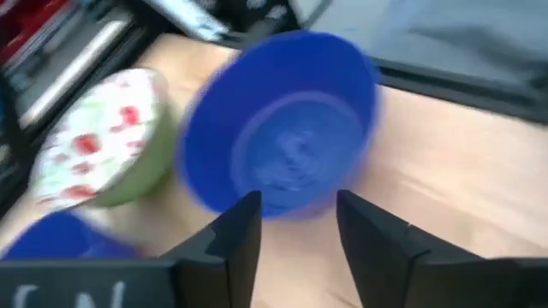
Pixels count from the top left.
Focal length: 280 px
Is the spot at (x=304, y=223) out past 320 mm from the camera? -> no
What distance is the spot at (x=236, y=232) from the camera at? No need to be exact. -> about 72 mm
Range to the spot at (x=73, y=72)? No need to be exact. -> about 417 mm
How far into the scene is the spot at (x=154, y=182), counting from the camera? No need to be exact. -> about 219 mm
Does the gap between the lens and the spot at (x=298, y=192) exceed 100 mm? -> yes
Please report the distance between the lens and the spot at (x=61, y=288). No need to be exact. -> about 35 mm
